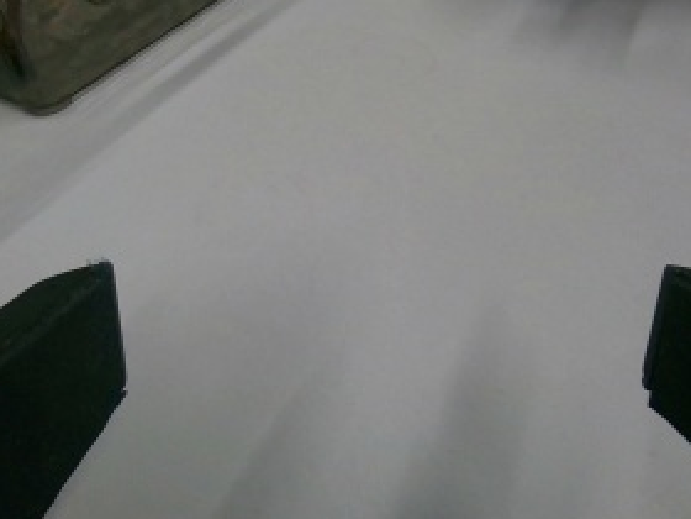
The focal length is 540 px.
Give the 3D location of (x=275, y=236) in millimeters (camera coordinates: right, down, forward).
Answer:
(-24, -8, 180)

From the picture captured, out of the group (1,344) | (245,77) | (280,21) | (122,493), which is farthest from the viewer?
(280,21)

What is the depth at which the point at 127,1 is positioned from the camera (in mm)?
219

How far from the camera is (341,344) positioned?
6.13 inches

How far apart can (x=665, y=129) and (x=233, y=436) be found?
8.78 inches

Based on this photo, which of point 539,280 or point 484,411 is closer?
point 484,411

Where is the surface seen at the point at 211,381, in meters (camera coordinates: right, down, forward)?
(-0.036, 0.033, 0.145)

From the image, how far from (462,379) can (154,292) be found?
0.09 m

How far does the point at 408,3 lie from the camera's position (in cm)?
29.4

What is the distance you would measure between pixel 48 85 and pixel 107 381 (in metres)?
0.17

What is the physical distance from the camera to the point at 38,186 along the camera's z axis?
184 mm

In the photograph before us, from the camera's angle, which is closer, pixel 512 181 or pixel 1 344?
pixel 1 344

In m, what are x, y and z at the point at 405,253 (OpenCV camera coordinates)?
(0.020, -0.002, 0.180)

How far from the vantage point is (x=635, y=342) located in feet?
0.54

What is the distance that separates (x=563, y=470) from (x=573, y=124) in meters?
0.15

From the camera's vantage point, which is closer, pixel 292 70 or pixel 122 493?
pixel 122 493

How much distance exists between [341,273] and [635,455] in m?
0.10

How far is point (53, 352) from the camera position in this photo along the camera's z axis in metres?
0.07

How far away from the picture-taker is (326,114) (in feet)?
0.73

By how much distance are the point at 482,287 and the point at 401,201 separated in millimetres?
44

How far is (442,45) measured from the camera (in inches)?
10.52

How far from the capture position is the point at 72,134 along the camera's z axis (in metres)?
0.20

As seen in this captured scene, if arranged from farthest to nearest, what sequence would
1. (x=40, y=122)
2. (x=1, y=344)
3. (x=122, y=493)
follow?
(x=40, y=122), (x=122, y=493), (x=1, y=344)
